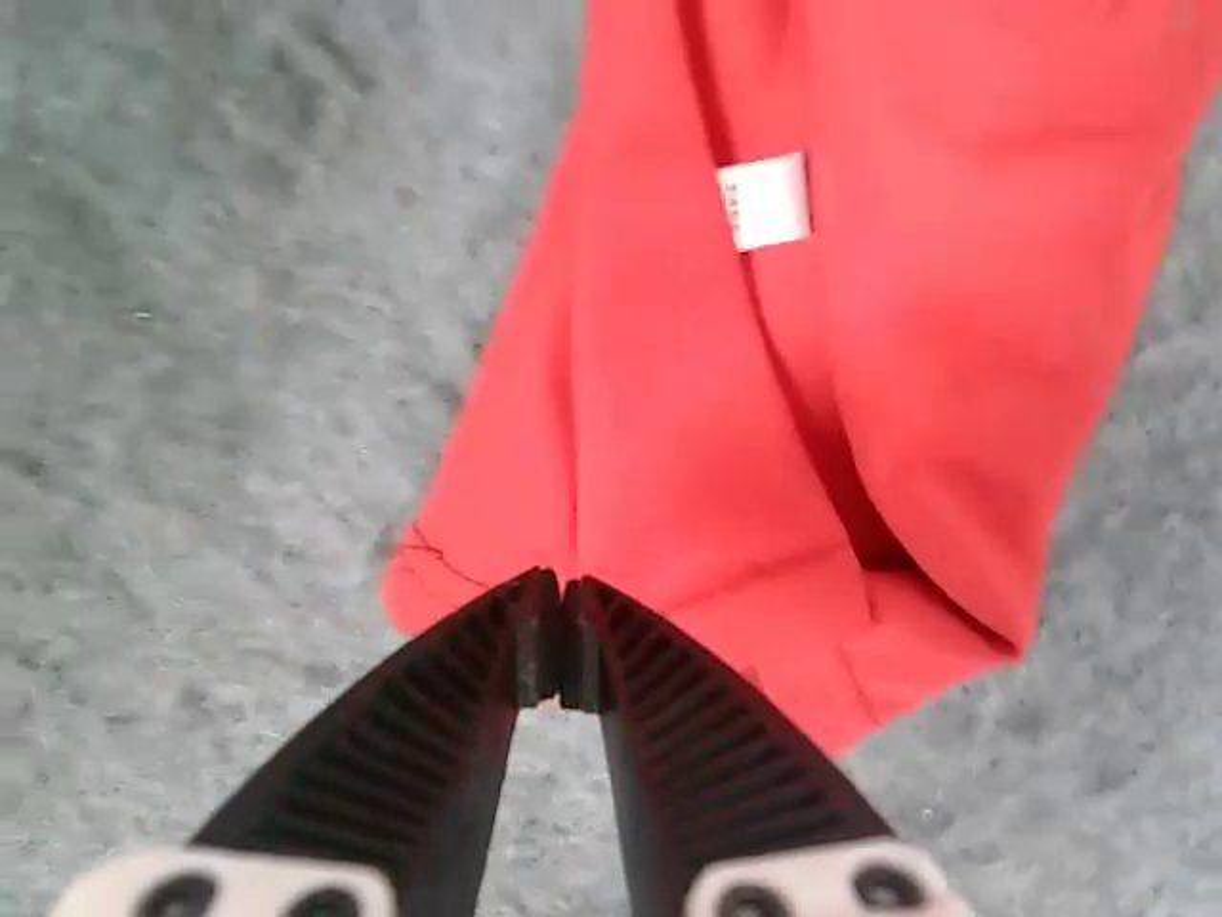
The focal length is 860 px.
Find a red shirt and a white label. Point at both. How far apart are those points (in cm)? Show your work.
Red shirt: at (820, 383), depth ≈ 18.3 cm
White label: at (766, 199), depth ≈ 17.0 cm
Offset in the image plane ≈ 3.8 cm
Depth offset = 18.3 - 17.0 = 1.3 cm
Total distance = √(offset in the image plane² + depth offset²) = √(3.8² + 1.3²) = 4.0 cm
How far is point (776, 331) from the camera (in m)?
0.180
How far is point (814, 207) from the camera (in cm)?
17.1
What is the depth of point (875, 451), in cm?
18.0
